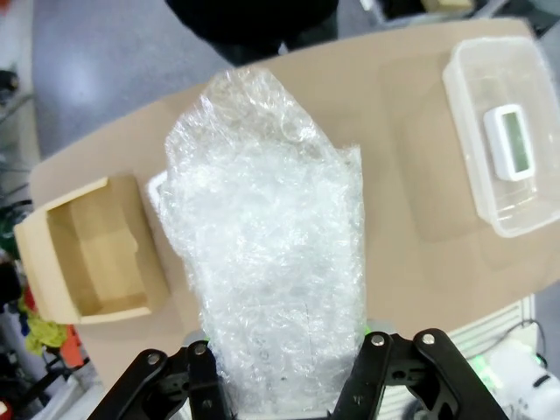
[request] Which is nearer to the camera, would you say: the wrapped clock at x=267, y=237 or the point at x=464, y=266?
[reply] the wrapped clock at x=267, y=237
[request] Which is farther out, the point at x=506, y=67 or the point at x=316, y=192?
[reply] the point at x=506, y=67
[request] What's the z-distance of the point at x=300, y=396 from the camera?
[reply] 0.101 meters
[request] I'd like the distance from the camera to the point at x=450, y=375.
[reply] 0.081 meters
[request] ok so the point at x=416, y=164 and the point at x=161, y=62, which one is further away from the camera in this shot
[reply] the point at x=161, y=62
[request] Between the point at x=506, y=67 and the point at x=316, y=192, how far is it?
[reply] 0.654 meters
